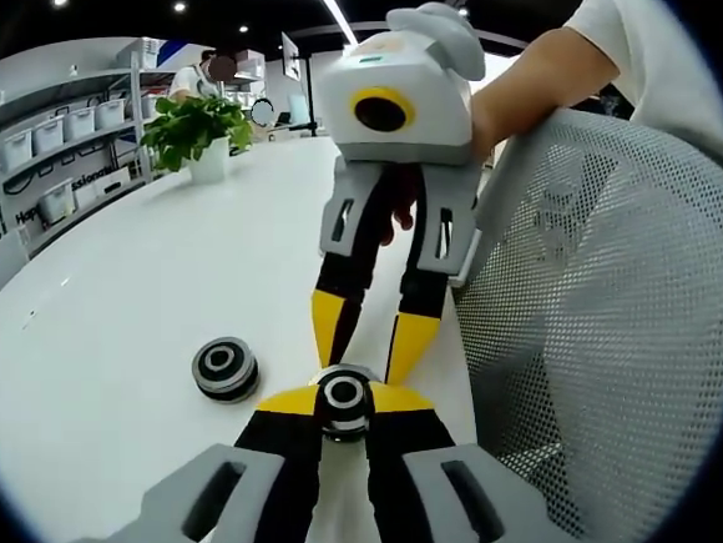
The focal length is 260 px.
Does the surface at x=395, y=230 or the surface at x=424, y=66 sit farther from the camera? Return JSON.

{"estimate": "surface at x=395, y=230"}

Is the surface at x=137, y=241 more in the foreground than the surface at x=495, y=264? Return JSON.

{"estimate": false}

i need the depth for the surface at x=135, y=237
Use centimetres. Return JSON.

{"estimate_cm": 35.4}

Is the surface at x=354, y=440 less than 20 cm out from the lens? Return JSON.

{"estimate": true}

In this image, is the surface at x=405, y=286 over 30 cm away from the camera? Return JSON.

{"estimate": false}

